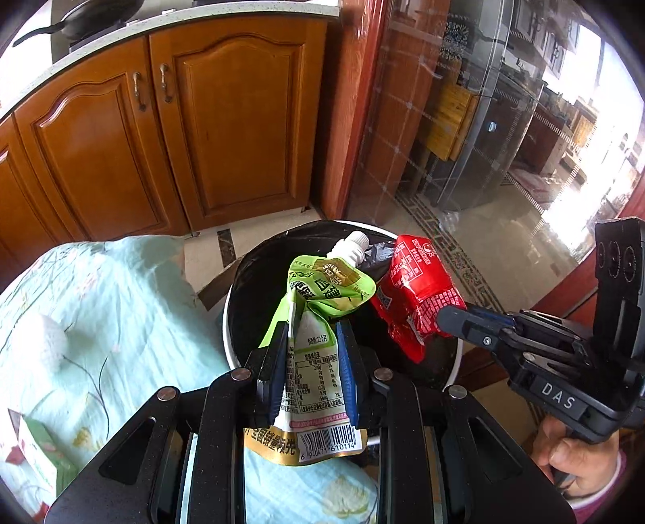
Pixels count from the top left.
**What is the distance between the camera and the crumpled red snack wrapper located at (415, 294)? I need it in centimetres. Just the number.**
13.9

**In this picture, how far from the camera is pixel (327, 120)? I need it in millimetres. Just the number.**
709

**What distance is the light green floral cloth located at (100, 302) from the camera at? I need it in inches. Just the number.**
7.8

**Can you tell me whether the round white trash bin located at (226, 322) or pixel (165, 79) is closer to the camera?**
round white trash bin located at (226, 322)

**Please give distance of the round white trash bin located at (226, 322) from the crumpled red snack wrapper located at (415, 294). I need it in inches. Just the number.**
5.1

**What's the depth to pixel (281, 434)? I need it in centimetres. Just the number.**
8.0

